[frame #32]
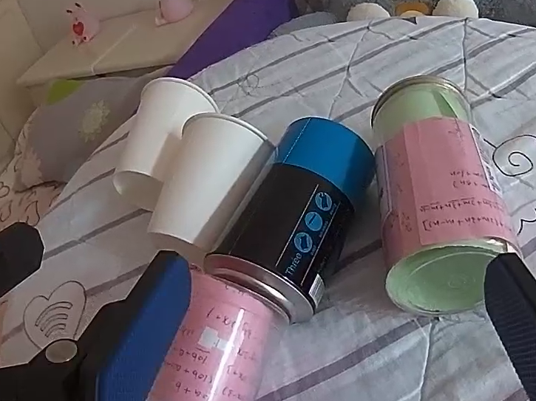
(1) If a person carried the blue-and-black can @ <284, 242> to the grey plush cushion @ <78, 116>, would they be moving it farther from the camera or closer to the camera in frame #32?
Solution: farther
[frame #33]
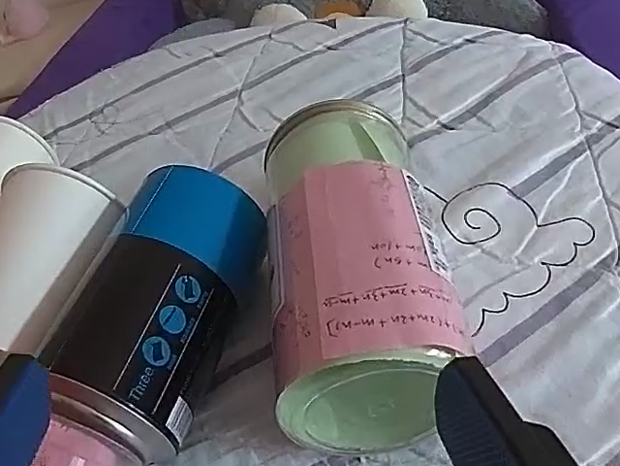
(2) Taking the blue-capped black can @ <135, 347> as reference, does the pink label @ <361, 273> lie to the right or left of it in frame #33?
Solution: right
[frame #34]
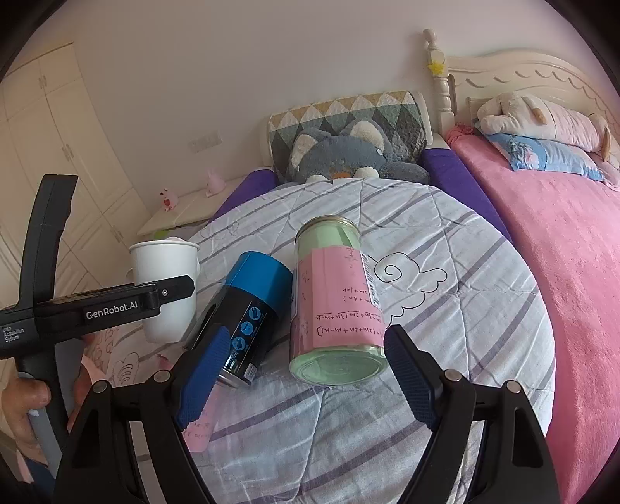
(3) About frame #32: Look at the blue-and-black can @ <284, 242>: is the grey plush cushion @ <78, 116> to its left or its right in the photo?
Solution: left
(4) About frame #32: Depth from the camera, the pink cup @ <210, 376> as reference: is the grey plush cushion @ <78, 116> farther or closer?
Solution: farther
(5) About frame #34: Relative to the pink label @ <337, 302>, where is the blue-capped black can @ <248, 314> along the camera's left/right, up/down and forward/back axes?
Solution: 6.3 cm left, 1.5 cm down and 3.2 cm forward
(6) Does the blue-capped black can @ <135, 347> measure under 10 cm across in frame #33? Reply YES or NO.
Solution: YES
